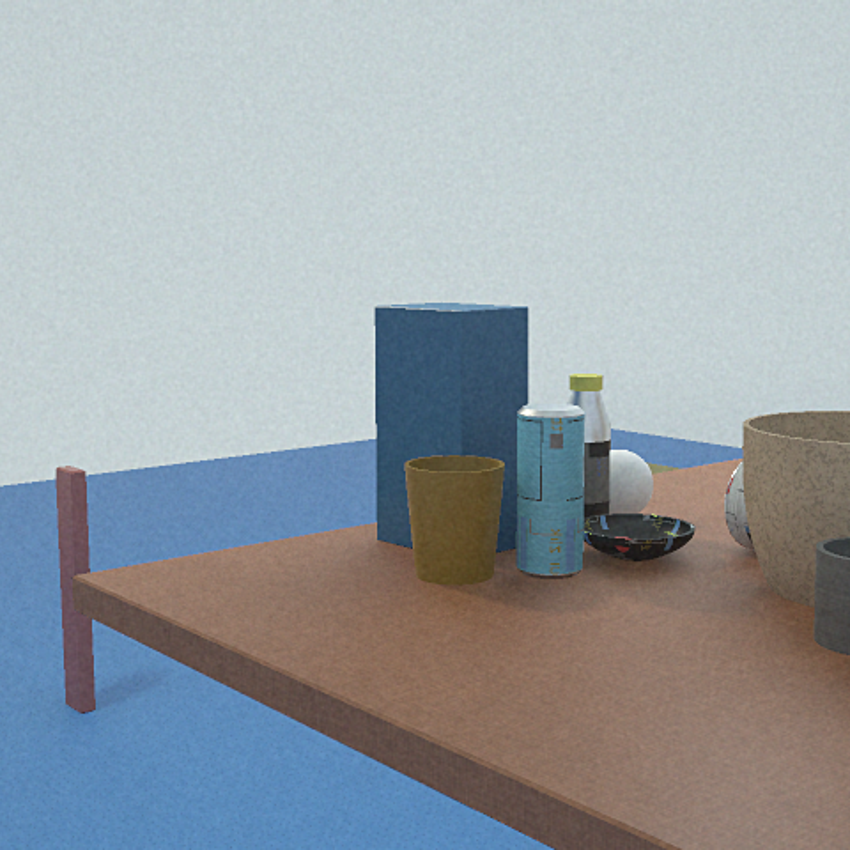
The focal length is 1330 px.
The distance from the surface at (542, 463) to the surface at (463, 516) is 0.075 m.
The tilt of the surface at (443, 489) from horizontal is 85 deg.
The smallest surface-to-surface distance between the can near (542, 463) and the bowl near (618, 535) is 0.017 m.
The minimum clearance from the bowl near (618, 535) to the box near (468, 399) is 0.045 m.
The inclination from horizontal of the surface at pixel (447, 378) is 90 deg.
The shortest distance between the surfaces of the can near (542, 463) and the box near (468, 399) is 0.047 m.
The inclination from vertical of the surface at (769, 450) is 0 deg.
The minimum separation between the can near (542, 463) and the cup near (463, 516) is 0.011 m.
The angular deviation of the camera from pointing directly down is 82 deg.
